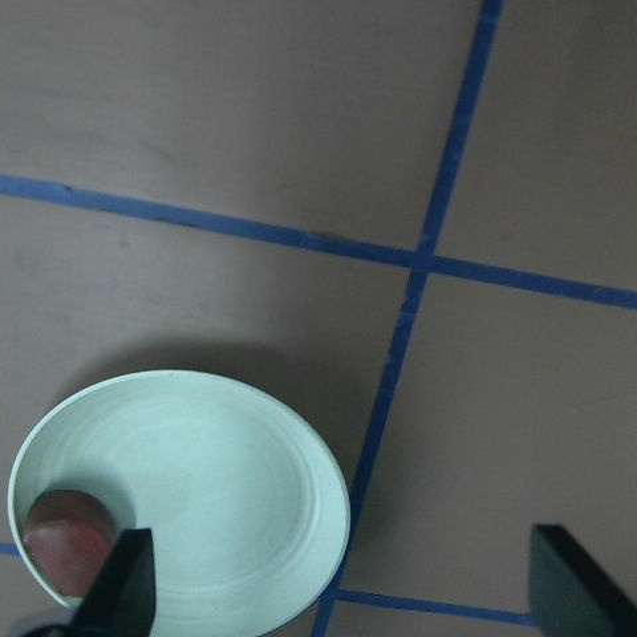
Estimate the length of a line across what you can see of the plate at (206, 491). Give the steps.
Real size ~ 19.8 cm
Edge pixels: (7, 503), (349, 503)
Size in pixels = 349 - 7 = 342 px
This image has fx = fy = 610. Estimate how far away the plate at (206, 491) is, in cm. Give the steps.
Depth = focal length * real size / size in pixels = 610 * 19.8 / 342 = 35.3 cm
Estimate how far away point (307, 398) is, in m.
0.362
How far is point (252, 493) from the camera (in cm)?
38.2
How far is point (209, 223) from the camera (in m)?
0.323
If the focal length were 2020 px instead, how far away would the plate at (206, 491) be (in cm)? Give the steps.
Depth = focal length * real size / size in pixels = 2020 * 19.8 / 342 = 116.9 cm
